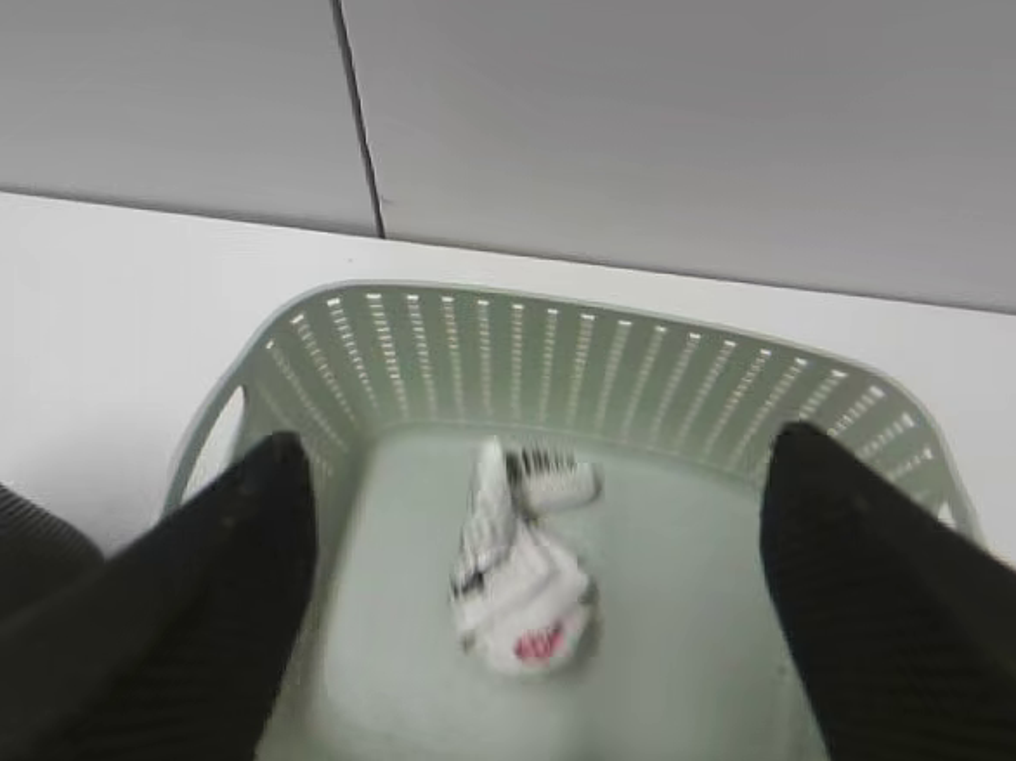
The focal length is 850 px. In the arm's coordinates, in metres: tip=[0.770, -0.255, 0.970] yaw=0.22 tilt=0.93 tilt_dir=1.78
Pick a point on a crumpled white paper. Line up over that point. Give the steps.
Crumpled white paper: pixel (515, 571)
Spot straight below the gripper: (532, 653)
Error right in the image ≈ -0.005 m
Error up in the image ≈ 0.024 m
Image right, in the arm's axes = (cos(yaw), sin(yaw)) = (cos(0.22), sin(0.22)) = (0.976, 0.218)
Image up, in the arm's axes = (-sin(yaw), cos(yaw)) = (-0.218, 0.976)
Move = error right · image right + error up · image up = -0.005 · (0.976, 0.218) + 0.024 · (-0.218, 0.976) = (-0.010, 0.022) m
Goal = tip + move = (0.770, -0.255) + (-0.010, 0.022) = (0.760, -0.233) m
Distance to move = √((-0.010)² + 0.022²) = 0.024 m
Lined up already (within 0.02 m)? 0.024 ≥ 0.02, so no
